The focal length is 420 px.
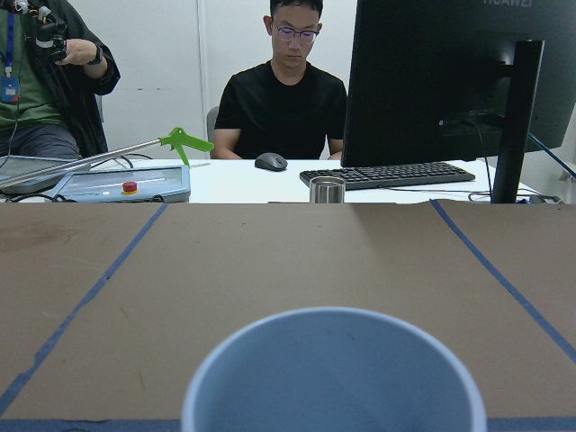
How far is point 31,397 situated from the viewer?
0.273m

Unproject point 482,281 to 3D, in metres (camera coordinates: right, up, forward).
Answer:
(0.195, -0.067, 0.418)

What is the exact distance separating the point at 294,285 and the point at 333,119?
3.962 feet

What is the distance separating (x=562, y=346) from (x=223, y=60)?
7.614 ft

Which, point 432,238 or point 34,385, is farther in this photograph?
point 432,238

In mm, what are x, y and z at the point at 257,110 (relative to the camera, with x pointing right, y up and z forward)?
(-111, 370, 1475)

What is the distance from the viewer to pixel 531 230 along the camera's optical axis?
0.538 m

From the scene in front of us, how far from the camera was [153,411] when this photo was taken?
0.864 feet

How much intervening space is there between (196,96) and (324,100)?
1155mm

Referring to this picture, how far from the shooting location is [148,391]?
0.917ft

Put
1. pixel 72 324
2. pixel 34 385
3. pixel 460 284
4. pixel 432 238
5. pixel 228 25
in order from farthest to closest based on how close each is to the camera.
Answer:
pixel 228 25 → pixel 432 238 → pixel 460 284 → pixel 72 324 → pixel 34 385

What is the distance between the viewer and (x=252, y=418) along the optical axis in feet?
0.512

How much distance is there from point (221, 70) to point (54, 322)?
222.0 centimetres

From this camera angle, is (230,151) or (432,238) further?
(230,151)

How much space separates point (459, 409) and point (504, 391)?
183mm

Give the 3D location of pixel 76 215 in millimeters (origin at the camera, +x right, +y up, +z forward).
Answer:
(-295, -1, 578)

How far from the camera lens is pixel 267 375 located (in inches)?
6.26

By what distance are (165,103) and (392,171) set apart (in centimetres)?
172.4

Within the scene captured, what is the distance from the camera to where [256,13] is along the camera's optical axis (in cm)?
226.7

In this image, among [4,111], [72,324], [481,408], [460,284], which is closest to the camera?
[481,408]

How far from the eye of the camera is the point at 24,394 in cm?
27.5

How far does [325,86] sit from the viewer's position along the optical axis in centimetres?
151.1
